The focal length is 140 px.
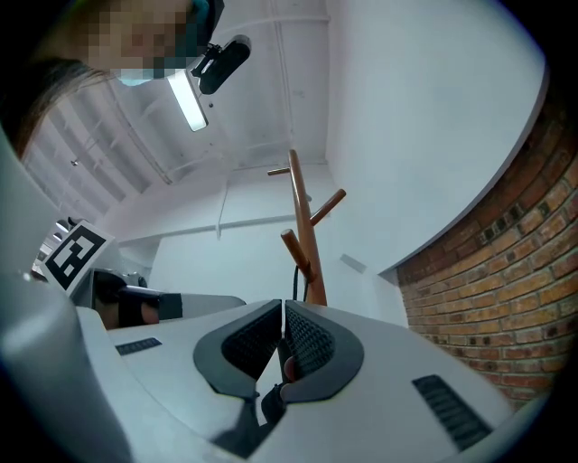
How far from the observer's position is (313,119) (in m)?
1.426

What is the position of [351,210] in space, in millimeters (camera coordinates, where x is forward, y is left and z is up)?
(1309, -633, 209)

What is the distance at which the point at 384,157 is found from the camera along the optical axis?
0.692m

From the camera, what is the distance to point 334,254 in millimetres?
1167

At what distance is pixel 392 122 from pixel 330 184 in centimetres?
111.8

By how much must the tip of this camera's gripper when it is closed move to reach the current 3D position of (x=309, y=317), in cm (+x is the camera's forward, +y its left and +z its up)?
(-3.2, -1.9, 0.0)

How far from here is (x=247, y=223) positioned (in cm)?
146.7

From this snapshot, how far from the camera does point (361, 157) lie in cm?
95.5

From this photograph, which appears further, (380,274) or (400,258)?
(380,274)

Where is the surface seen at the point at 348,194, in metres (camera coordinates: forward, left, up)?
(1.344, -0.616, 0.377)

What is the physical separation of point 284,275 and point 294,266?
123 mm

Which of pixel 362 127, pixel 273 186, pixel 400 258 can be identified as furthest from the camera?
pixel 273 186

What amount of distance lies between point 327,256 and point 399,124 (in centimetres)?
106.1

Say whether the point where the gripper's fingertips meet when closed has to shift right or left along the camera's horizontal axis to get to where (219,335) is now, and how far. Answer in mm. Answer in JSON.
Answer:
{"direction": "left", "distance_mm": 28}

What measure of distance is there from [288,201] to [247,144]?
1.119m

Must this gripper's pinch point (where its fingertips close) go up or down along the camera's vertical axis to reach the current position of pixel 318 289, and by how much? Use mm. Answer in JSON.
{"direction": "down", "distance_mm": 34}

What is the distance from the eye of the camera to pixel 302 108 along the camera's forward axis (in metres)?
1.300

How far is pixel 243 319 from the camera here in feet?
0.239

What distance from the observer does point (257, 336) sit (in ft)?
0.238

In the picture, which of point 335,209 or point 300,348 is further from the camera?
point 335,209

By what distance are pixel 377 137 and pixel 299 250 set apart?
0.986 m

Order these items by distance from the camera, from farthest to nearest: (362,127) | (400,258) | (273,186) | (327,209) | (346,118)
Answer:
(273,186) > (346,118) > (362,127) > (400,258) > (327,209)

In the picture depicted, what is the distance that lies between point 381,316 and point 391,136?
1.130 m

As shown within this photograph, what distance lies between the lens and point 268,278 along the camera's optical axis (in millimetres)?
1144

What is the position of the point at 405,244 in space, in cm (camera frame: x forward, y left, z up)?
(63.2, -65.0, -7.8)

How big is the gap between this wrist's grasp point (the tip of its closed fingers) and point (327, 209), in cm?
19.8
